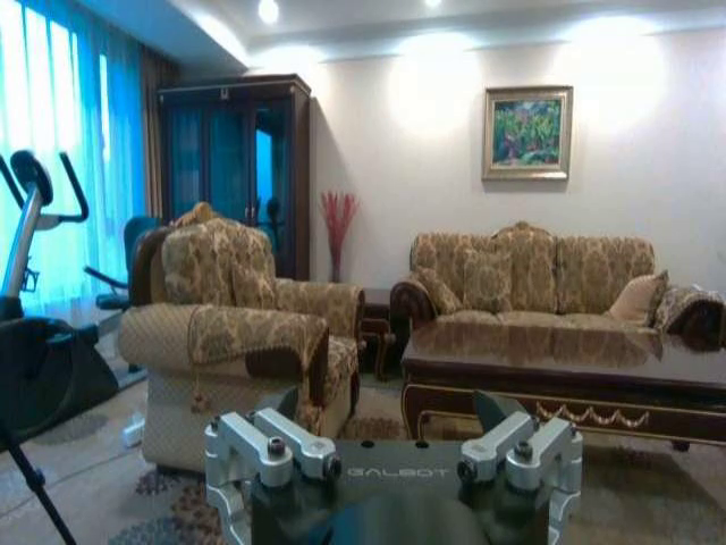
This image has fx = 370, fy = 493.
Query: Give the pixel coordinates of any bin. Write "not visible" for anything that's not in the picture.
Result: not visible
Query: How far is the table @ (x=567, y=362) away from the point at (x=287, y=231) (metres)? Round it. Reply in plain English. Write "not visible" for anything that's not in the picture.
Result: The estimated distance from the point at (x=287, y=231) to the table @ (x=567, y=362) is 2.7 m.
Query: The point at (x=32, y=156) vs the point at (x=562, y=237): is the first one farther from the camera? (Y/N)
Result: N
